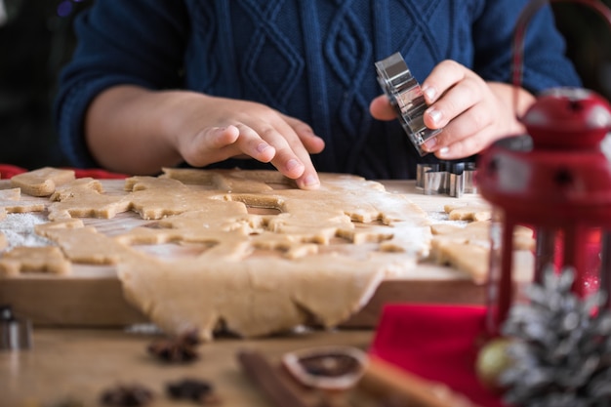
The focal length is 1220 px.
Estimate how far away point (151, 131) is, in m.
1.012
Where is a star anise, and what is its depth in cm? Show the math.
Position in the image: (176, 347)
Edges: (148, 351), (198, 345)
Size in pixels = sqrt((198 - 148)^2 + (351 - 345)^2) = 50 px
Real size: about 2.6 cm
Distance = focal length * real size / size in pixels = 1220 * 2.6 / 50 = 63.4 cm
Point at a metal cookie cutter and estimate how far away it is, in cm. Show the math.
Position in the image: (405, 99)
Edges: (387, 58), (427, 153)
Size in pixels = sqrt((427 - 387)^2 + (153 - 58)^2) = 103 px
Real size: about 7.4 cm
Distance = focal length * real size / size in pixels = 1220 * 7.4 / 103 = 87.7 cm
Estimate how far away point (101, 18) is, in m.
1.116
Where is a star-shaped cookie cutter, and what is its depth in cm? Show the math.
Position in the image: (446, 179)
Edges: (416, 178), (474, 179)
Size in pixels = sqrt((474 - 416)^2 + (179 - 178)^2) = 58 px
Real size: about 4.4 cm
Distance = focal length * real size / size in pixels = 1220 * 4.4 / 58 = 92.6 cm
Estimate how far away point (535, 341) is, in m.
0.582
